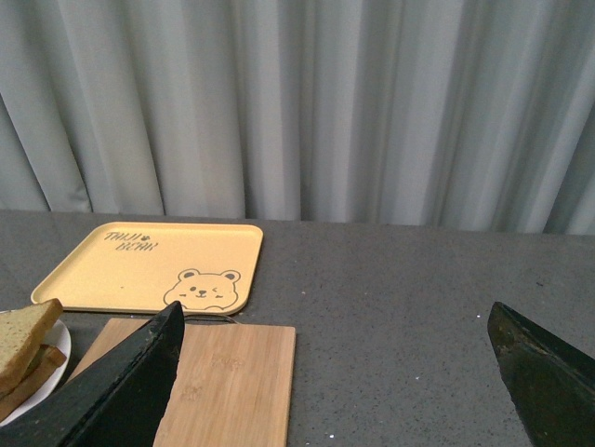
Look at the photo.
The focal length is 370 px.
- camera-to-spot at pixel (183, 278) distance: 22.2 inches
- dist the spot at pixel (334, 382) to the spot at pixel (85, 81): 22.9 inches
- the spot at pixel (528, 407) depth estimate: 3.3 inches
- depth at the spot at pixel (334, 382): 16.0 inches
